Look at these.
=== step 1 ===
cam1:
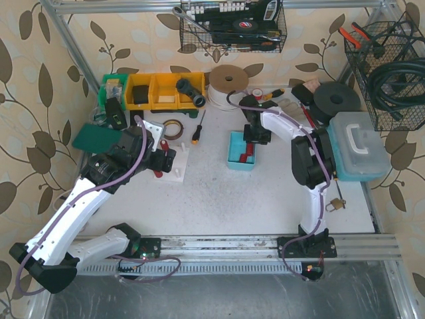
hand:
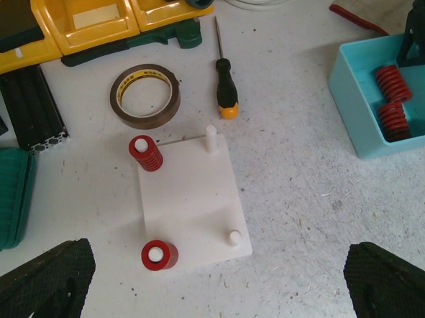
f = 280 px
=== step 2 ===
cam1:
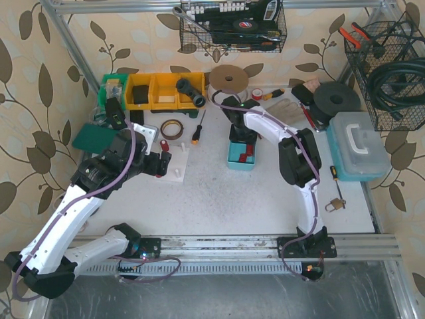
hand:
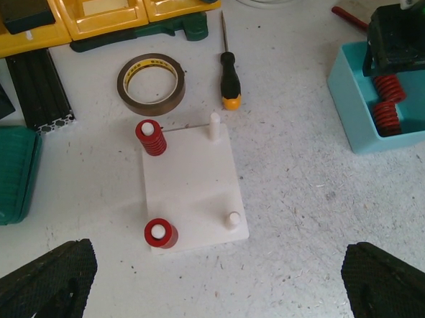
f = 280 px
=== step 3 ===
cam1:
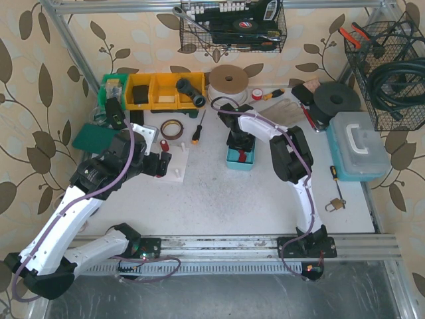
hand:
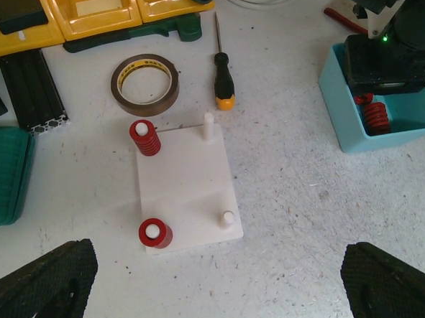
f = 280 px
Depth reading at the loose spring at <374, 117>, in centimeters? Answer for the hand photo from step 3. 38.5 cm or so.
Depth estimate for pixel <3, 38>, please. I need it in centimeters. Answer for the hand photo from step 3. It's roughly 41.4 cm from the lens.
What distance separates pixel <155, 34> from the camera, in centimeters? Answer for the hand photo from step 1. The depth is 43.7 cm.
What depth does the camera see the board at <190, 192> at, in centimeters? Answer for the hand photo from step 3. The depth is 36.1 cm.
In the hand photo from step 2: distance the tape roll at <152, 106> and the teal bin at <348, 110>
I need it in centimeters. About 27.1 cm, straight-line.
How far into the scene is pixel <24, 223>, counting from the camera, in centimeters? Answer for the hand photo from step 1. Around 35.5 cm.
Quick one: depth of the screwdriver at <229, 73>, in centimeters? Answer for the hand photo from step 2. About 41.0 cm.
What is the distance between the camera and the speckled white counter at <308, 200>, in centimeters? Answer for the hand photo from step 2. That's 36.9 cm.
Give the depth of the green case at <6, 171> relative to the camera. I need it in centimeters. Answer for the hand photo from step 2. The green case at <6, 171> sits about 34.0 cm away.
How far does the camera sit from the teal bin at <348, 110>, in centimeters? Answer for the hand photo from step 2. The teal bin at <348, 110> sits about 37.4 cm away.
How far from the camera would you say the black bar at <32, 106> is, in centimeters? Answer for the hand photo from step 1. Somewhere near 40.3 cm.
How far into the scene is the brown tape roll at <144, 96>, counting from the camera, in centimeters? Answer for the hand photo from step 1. Roughly 42.1 cm.
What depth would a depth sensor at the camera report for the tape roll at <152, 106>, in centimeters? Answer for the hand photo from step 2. I'd estimate 39.9 cm.
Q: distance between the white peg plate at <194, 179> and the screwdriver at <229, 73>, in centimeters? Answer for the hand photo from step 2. About 16.5 cm, straight-line.
